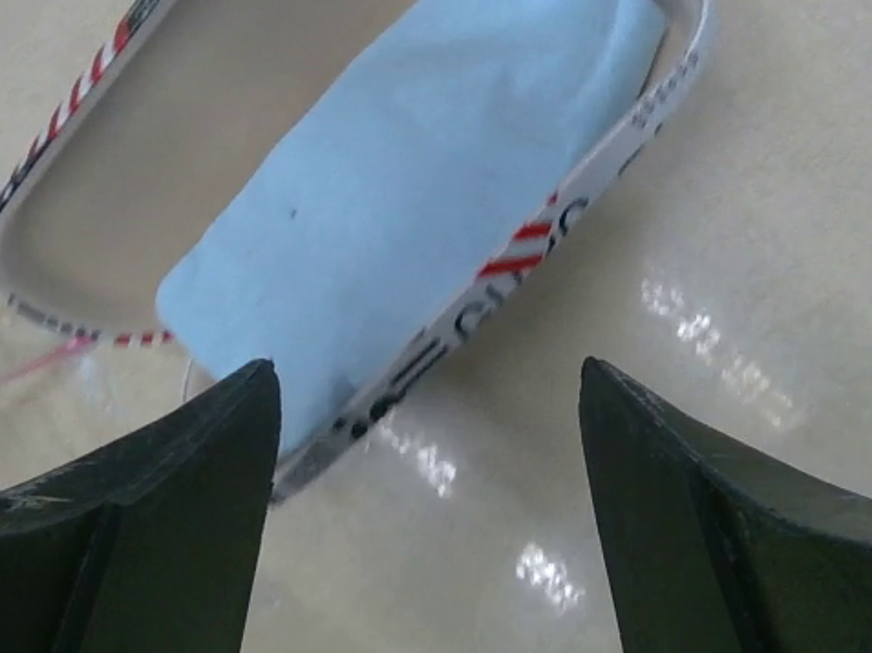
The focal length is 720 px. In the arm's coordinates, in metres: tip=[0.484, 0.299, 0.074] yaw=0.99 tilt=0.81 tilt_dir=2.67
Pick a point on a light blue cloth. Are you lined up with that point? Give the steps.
Light blue cloth: at (404, 224)
Where the gripper would land, going straight down: (429, 373)
Gap right in the picture ≈ -0.009 m
Gap up in the picture ≈ 0.032 m
Picture right, in the arm's axes = (cos(yaw), sin(yaw)) = (cos(0.99), sin(0.99)) = (0.549, 0.836)
Picture up, in the arm's axes = (-sin(yaw), cos(yaw)) = (-0.836, 0.549)
Move = gap right × picture right + gap up × picture up = -0.009 × (0.549, 0.836) + 0.032 × (-0.836, 0.549) = (-0.032, 0.010) m
New position = tip + move = (0.484, 0.299) + (-0.032, 0.010) = (0.452, 0.309) m
Length of the move = √((-0.032)² + 0.010²) = 0.034 m
Lined up (within 0.02 m)? 0.034 ≥ 0.02, so no
